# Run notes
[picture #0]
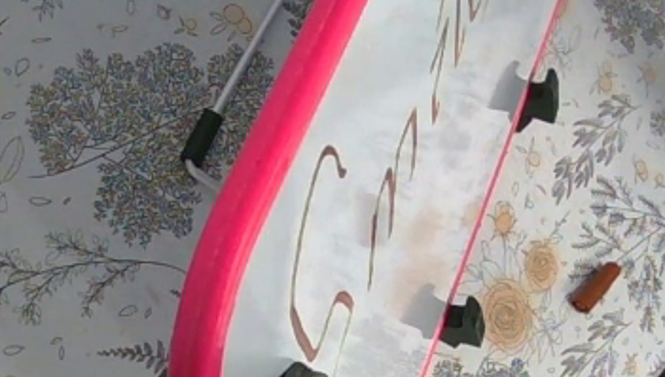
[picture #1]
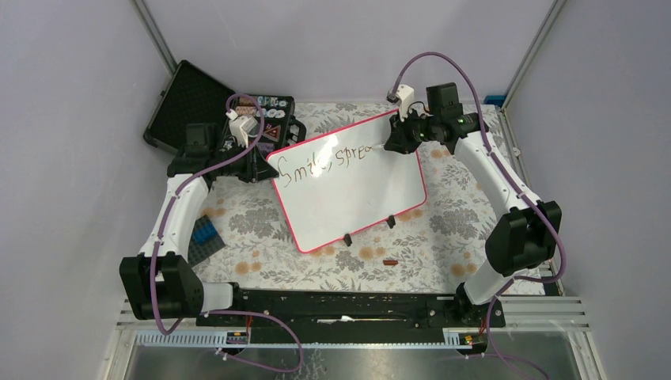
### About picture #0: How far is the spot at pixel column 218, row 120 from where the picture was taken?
The camera is 14.9 inches from the spot at pixel column 218, row 120.

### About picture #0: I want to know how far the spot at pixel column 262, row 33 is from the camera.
The camera is 16.0 inches from the spot at pixel column 262, row 33.

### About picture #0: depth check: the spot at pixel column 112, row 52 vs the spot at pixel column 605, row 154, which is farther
The farther one is the spot at pixel column 605, row 154.

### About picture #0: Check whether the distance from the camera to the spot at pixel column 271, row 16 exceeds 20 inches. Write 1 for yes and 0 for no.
0

